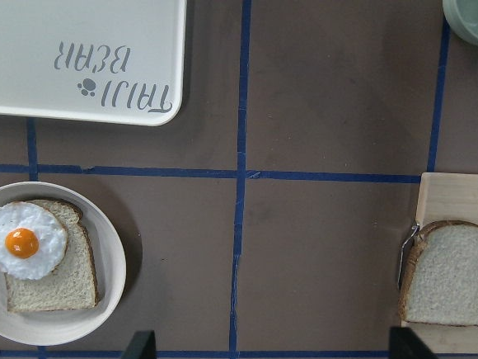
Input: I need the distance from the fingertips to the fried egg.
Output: ~37.0 centimetres.
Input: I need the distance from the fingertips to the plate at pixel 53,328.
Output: ~40.8 centimetres.
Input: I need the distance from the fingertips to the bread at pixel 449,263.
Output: ~39.4 centimetres.
